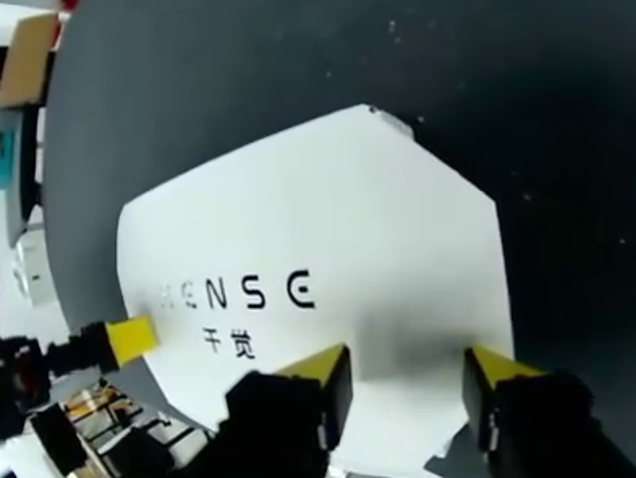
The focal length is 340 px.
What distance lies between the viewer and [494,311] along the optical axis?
4.03 inches

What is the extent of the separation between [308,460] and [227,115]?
191 mm

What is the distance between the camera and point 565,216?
0.363 ft

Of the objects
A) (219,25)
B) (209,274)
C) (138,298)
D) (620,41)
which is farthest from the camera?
(138,298)

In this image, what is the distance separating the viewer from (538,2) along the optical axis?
0.326 feet

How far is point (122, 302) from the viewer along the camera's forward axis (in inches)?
12.94

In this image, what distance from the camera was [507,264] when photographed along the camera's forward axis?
0.127 meters

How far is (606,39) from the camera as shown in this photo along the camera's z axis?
0.283 feet

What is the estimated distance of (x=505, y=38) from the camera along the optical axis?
0.112 metres

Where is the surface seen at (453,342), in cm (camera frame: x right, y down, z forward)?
(4.7, 3.8, 11.1)

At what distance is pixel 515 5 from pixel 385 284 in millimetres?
135

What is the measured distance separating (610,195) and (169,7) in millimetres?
353

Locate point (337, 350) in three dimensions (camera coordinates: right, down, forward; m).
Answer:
(0.005, 0.039, 0.114)

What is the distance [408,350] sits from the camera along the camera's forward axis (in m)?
0.120

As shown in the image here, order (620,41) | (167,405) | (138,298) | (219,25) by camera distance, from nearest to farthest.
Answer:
(620,41)
(219,25)
(138,298)
(167,405)

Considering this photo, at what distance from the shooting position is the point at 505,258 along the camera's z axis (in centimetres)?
12.7

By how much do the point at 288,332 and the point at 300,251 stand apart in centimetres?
3.8

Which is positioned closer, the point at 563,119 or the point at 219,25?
the point at 563,119

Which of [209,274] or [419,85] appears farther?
[209,274]

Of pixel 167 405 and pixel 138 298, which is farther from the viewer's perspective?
pixel 167 405

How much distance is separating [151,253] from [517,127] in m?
0.215

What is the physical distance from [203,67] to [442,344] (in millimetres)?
226

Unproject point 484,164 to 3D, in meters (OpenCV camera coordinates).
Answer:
(0.068, -0.031, 0.126)
